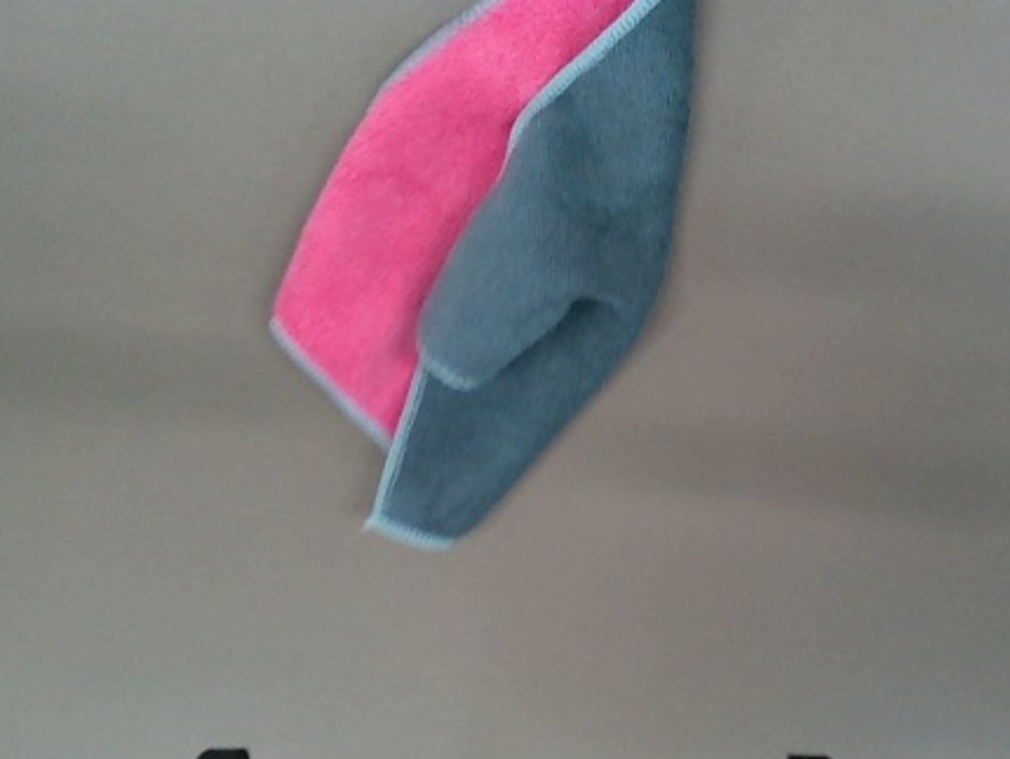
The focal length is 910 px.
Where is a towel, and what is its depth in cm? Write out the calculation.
Location: (475, 276)
Opposite edges: (365, 115), (663, 271)
Size in the image = √((663 − 365)² + (271 − 115)²) = 336 px
Real size ≈ 13.4 cm
Depth = focal length × real size / size in the image = 910 × 13.4 / 336 = 36.3 cm
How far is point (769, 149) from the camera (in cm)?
37.1
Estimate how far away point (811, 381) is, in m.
0.41
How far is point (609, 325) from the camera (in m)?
0.39
